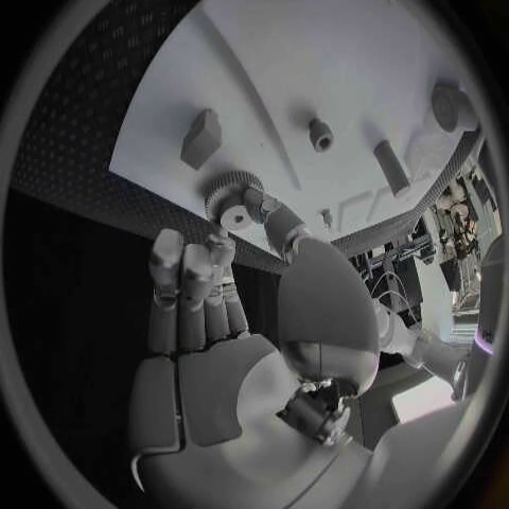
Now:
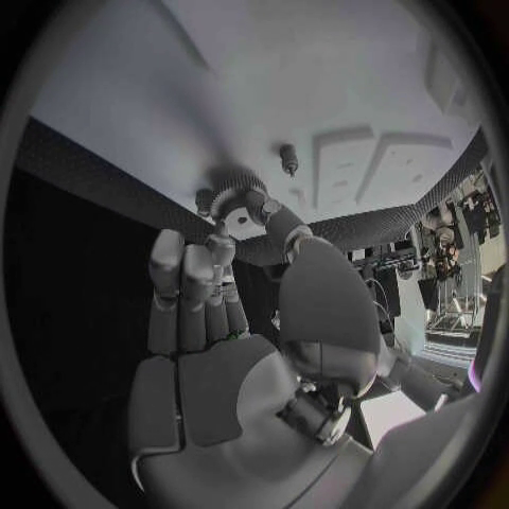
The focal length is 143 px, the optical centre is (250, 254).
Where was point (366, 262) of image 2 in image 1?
[386, 256]
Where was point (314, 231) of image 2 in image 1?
[338, 244]
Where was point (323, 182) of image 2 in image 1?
[344, 219]
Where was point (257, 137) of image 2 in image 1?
[311, 209]
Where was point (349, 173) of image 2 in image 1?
[360, 212]
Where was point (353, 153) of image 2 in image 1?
[361, 204]
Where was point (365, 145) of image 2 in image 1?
[368, 199]
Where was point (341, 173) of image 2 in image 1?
[355, 213]
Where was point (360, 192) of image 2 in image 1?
[368, 217]
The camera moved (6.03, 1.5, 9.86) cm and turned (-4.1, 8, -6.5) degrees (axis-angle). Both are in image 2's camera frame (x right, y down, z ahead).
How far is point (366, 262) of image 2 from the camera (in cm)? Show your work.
In image 1: (386, 256)
Lens distortion: too large to triangulate
Estimated depth: about 83.9 cm
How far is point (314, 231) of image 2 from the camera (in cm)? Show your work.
In image 1: (338, 244)
Lens distortion: too large to triangulate
Estimated depth: about 30.1 cm
